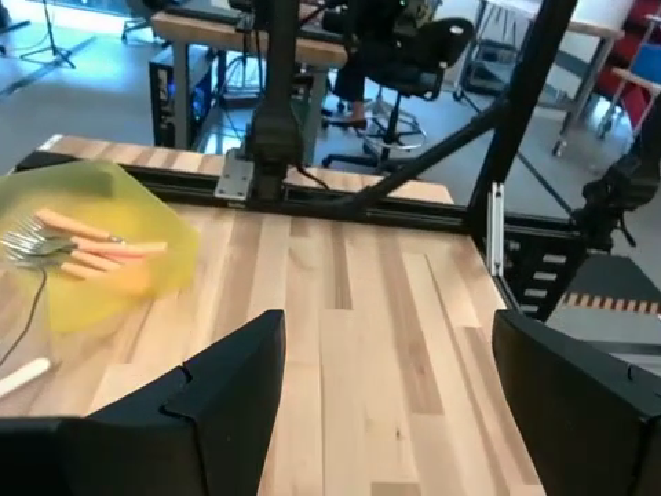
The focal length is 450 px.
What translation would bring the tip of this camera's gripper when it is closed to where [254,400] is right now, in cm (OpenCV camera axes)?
(-2.8, 0.7, -2.8)

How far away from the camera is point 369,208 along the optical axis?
0.773 meters

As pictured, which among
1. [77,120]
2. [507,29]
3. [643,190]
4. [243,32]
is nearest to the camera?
[643,190]

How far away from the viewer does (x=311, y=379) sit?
0.483 m

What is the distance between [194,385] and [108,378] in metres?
0.442

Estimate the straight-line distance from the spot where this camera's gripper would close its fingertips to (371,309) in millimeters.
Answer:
485

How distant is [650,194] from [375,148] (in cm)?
238.4

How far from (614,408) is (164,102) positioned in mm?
2827

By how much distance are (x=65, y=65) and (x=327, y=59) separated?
262.1 cm

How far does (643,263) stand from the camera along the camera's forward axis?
8.270 ft

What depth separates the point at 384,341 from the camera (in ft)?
1.788

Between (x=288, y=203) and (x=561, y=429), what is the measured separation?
0.684 metres

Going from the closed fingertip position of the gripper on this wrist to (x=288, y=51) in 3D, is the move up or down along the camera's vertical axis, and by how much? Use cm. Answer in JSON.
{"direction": "up", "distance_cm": 28.9}

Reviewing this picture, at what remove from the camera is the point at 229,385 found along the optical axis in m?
0.069

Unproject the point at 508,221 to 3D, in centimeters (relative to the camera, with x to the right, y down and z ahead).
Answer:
(33.1, -5.0, 81.4)

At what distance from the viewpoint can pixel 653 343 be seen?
193.2 cm

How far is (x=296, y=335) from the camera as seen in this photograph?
1.747ft

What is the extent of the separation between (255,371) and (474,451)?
1.419 ft

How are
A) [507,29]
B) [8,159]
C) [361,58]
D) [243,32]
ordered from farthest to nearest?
[507,29] > [8,159] > [361,58] > [243,32]

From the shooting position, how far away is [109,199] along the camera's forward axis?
0.697 meters

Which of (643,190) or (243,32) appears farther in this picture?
(243,32)

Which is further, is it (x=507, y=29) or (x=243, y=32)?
(x=507, y=29)

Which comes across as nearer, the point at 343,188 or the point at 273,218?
the point at 273,218

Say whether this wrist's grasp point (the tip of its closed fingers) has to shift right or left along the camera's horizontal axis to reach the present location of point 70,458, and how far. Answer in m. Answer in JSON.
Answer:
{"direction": "left", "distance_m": 0.036}

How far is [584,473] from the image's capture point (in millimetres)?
70

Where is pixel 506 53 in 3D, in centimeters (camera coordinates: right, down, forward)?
(168.7, -187.1, 420.9)

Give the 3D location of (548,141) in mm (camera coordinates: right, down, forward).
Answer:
(2007, -981, 4010)
